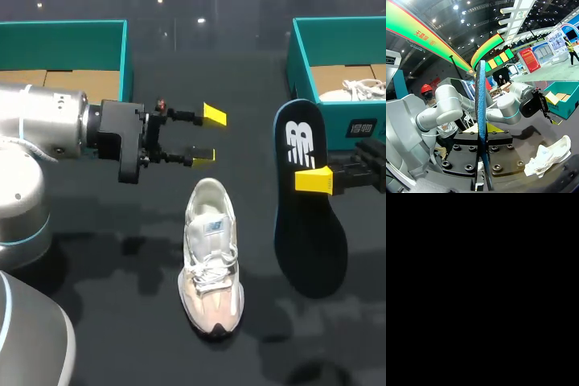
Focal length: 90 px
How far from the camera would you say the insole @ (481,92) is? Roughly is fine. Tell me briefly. Somewhere near 0.1 m.
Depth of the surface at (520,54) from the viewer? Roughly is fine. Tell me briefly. It's roughly 6.3 m from the lens.
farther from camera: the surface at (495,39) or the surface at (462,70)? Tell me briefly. My answer is the surface at (462,70).
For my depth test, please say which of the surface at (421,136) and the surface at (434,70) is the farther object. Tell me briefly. Looks like the surface at (434,70).
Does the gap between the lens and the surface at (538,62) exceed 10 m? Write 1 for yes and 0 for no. 0
